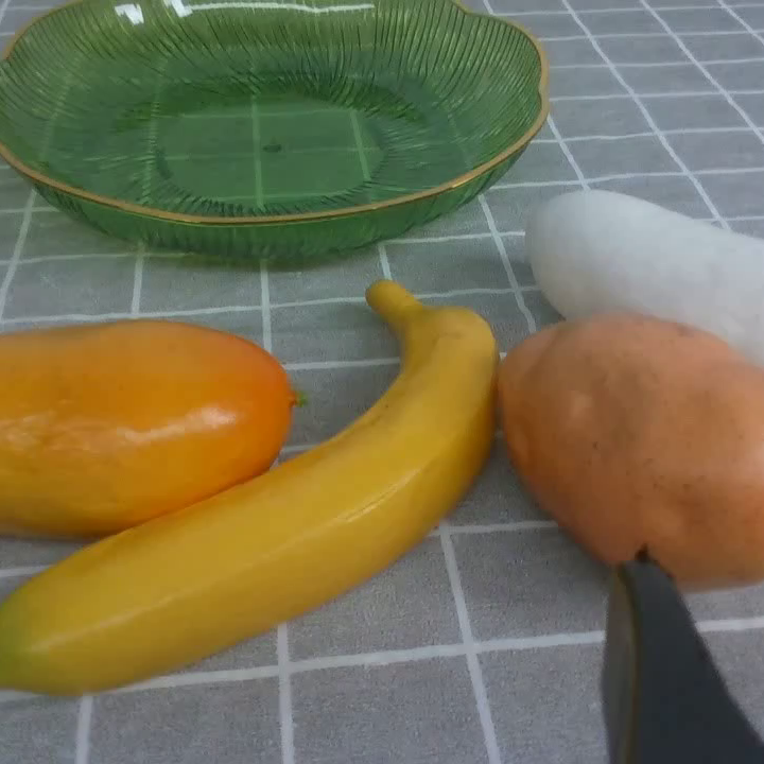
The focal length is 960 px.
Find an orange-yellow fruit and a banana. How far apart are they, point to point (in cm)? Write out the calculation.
Orange-yellow fruit: pixel (57, 424), depth ≈ 23.9 cm
Banana: pixel (270, 531), depth ≈ 23.6 cm
Difference in the image plane ≈ 5.9 cm
Depth difference = 23.9 - 23.6 = 0.3 cm
Total distance = sqrt(difference in the image plane^2 + depth difference^2) = sqrt(5.9^2 + 0.3^2) = 5.9 cm
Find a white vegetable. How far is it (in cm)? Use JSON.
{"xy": [715, 287], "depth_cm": 28.9}
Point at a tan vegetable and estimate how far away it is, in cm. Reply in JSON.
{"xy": [662, 446], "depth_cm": 22.4}
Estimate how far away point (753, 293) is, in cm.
28.3
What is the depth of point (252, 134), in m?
0.464
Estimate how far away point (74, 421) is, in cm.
23.9
